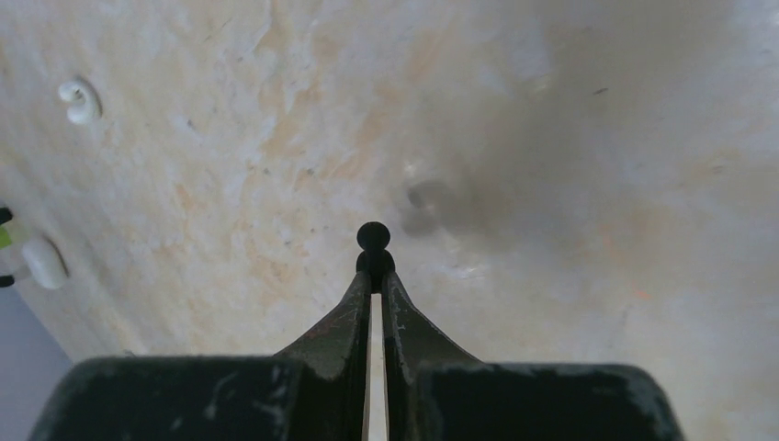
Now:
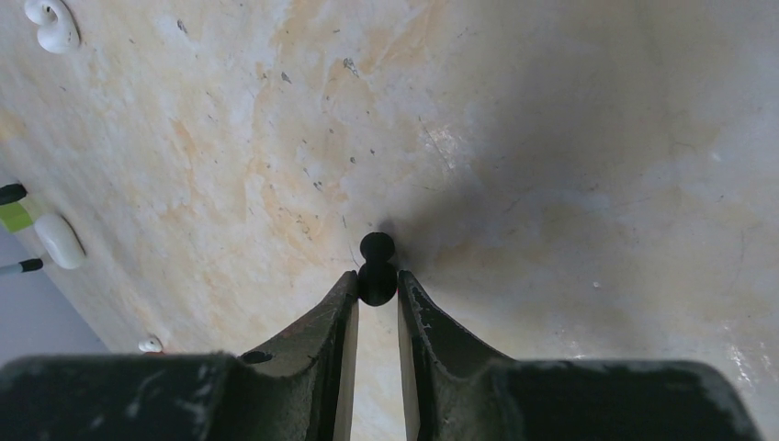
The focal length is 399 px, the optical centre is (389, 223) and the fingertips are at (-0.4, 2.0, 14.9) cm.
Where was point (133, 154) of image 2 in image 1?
[135, 201]
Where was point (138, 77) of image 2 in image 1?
[149, 148]
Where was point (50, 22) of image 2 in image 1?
[76, 99]
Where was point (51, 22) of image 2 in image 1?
[78, 99]
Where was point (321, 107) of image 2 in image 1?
[291, 194]
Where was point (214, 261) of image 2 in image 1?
[199, 290]
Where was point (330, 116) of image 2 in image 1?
[297, 201]
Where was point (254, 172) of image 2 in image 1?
[240, 228]
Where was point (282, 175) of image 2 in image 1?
[261, 233]
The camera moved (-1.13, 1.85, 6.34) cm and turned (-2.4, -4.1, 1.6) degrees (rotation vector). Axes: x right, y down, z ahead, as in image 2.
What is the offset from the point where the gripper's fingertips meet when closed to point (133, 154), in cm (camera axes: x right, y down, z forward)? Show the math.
Same point in image 1: (135, 201)
Lens distortion: small
Without the rotation = (135, 201) rotated by (2.4, 4.1, -1.6) degrees = (172, 192)
Parallax in x = 172 - 133 = 39 px
Pixels from centre = 172 - 389 = -217 px
Depth = (focal length * move right - pixels from centre * move ahead) / parallax = (399 * (-1.13) - (-217) * 6.34) / 39 = (-450.87 - (-1375.78)) / 39 = 924.91 / 39 = 23.7 cm
Right of the camera: about -15.4 cm
Down from the camera: about -4.1 cm
Offset = (right, down, depth) - fingertips = (-15.4, -4.1, 23.7) - (-0.4, 2.0, 14.9) = (-15.0, -6.1, 8.8) cm
Would the fingertips close on that exact spot? no
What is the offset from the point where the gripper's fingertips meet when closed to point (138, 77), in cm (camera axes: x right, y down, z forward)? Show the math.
Same point in image 1: (149, 148)
Lens distortion: small
Without the rotation = (149, 148) rotated by (2.4, 4.1, -1.6) degrees = (182, 140)
Parallax in y = 140 - 77 = 63 px
Pixels from centre = 140 - 223 = -83 px
Depth = (focal length * move down - pixels from centre * move ahead) / parallax = (399 * 1.85 - (-83) * 6.34) / 63 = (738.15 - (-526.22)) / 63 = 1264.37 / 63 = 20.1 cm
Right of the camera: about -12.9 cm
Down from the camera: about -7.4 cm
Offset = (right, down, depth) - fingertips = (-12.9, -7.4, 20.1) - (-0.4, 2.0, 14.9) = (-12.5, -9.4, 5.2) cm
Would the fingertips close on that exact spot? no
